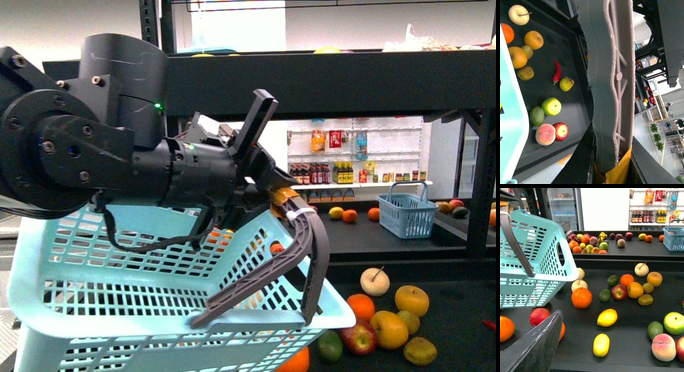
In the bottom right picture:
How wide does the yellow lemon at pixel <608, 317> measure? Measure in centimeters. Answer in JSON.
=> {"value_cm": 9.0}
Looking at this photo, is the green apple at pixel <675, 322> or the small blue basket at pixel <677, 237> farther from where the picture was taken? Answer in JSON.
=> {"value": "small blue basket"}
